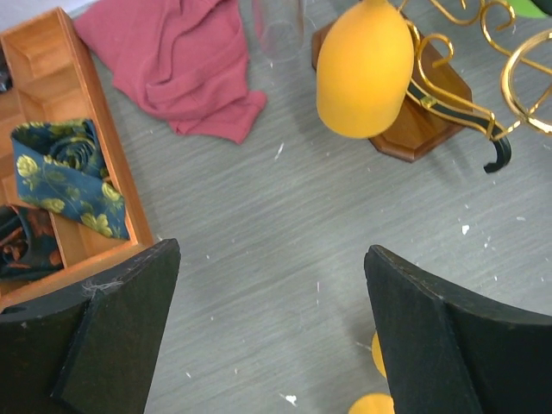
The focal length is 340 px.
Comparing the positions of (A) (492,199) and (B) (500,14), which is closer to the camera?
(A) (492,199)

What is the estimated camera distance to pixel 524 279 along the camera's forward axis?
1.241 feet

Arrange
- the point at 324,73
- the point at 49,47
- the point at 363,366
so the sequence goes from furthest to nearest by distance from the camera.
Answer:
the point at 49,47 → the point at 363,366 → the point at 324,73

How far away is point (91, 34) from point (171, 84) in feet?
0.543

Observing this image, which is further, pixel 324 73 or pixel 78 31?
pixel 78 31

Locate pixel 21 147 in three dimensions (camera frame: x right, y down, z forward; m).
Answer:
(-0.275, -0.065, 0.361)

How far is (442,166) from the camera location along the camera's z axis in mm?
410

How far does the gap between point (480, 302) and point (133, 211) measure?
1.266ft

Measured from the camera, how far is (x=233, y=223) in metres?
0.421

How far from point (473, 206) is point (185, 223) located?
34.9cm

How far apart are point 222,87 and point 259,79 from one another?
53mm

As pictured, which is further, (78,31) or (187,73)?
(78,31)

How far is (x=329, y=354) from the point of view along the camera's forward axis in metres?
0.383

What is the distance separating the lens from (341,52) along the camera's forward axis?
0.246 metres

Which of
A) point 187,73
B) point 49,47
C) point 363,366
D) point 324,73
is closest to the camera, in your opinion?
point 324,73

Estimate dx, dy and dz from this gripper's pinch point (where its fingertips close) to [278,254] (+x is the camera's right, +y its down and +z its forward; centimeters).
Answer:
(0.4, 3.8, 26.0)

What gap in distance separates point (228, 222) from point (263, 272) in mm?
74

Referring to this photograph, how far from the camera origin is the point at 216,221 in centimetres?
42.3

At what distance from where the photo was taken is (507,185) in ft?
1.307

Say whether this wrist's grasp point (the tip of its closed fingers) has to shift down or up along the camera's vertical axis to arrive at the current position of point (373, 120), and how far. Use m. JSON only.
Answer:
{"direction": "up", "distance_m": 0.092}

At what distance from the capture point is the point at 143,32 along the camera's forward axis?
17.61 inches

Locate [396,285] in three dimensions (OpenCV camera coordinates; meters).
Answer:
(0.039, 0.025, 0.110)

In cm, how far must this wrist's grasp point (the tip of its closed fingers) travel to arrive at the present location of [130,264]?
6.0

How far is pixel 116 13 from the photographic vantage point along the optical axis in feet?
1.497

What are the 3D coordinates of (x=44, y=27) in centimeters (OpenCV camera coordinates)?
(-31.7, -24.8, 45.8)

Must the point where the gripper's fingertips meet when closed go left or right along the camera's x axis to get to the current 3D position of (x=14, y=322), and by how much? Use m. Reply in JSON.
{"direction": "left", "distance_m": 0.041}

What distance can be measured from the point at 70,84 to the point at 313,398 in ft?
1.665
